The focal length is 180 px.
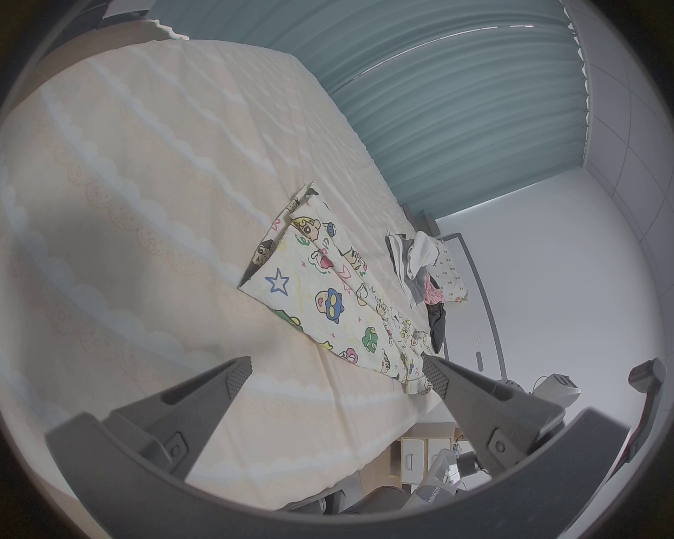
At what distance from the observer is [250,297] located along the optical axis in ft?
0.503

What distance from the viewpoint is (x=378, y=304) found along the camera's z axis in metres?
0.320

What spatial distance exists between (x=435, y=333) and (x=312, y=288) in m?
0.914

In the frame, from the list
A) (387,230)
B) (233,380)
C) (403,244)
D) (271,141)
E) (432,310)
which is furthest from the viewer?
(432,310)

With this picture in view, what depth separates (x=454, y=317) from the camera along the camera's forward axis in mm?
1362

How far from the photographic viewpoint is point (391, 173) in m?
1.499

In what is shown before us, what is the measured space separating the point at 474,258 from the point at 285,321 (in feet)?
6.260

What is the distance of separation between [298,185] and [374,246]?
0.286m

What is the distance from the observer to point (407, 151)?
1296 millimetres

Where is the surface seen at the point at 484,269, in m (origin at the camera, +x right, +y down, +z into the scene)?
(1.363, 0.001, 1.384)

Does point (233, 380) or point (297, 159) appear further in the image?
point (297, 159)

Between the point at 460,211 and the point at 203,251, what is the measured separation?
2381mm

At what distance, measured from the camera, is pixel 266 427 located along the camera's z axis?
11.7cm

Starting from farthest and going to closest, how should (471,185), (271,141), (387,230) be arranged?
(471,185) → (387,230) → (271,141)

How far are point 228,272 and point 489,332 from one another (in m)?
1.720

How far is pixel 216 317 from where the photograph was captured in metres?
0.122

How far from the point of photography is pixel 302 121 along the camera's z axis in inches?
14.17

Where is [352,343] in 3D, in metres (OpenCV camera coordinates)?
(0.023, 0.105, 0.245)

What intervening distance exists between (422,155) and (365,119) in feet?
1.917

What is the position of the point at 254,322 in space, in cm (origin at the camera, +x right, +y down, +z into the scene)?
(-7.2, 4.6, 14.8)

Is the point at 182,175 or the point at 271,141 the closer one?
the point at 182,175

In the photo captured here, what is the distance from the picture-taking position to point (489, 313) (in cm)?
119.7

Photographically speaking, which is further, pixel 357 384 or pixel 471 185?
pixel 471 185
